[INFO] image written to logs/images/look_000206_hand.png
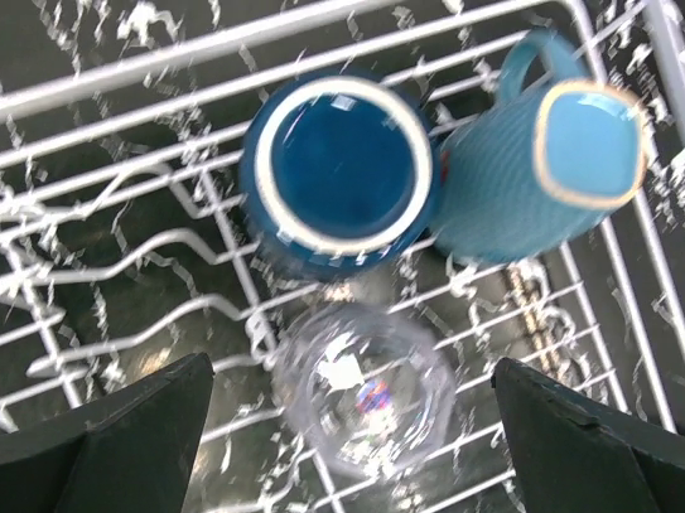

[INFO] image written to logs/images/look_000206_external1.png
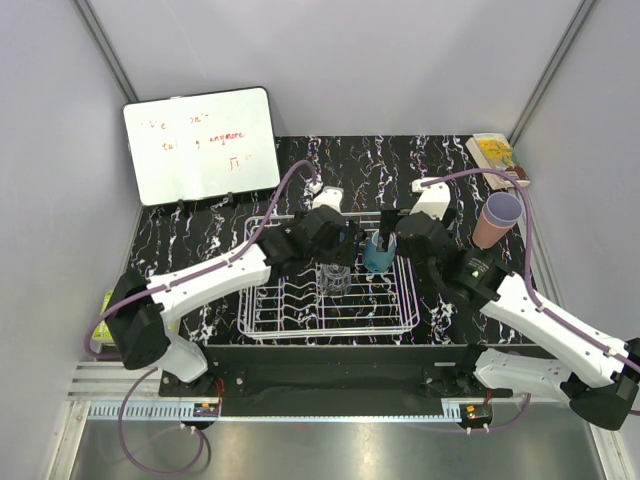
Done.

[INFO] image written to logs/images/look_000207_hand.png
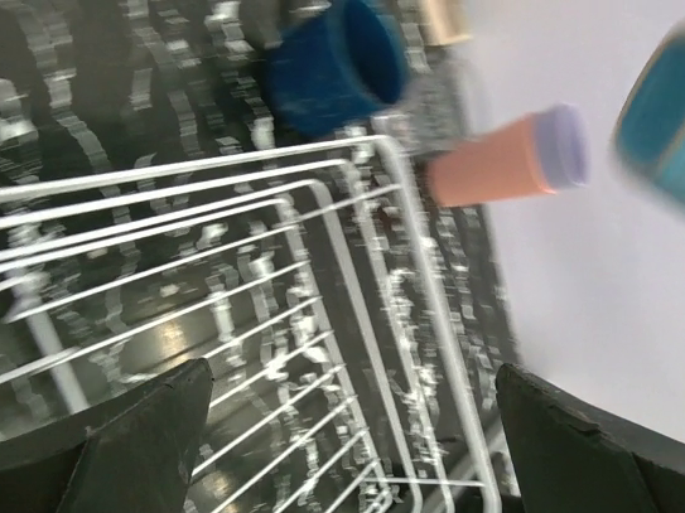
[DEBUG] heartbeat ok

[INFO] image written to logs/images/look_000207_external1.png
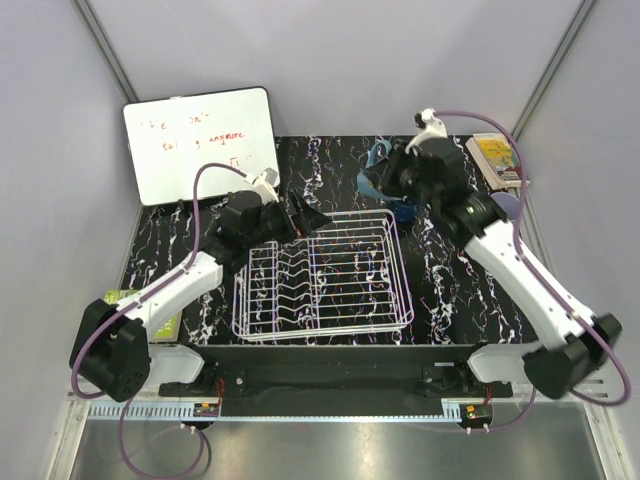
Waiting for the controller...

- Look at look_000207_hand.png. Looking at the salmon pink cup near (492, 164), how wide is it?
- 0.075 m
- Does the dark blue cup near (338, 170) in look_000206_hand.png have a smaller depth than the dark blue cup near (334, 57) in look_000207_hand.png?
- yes
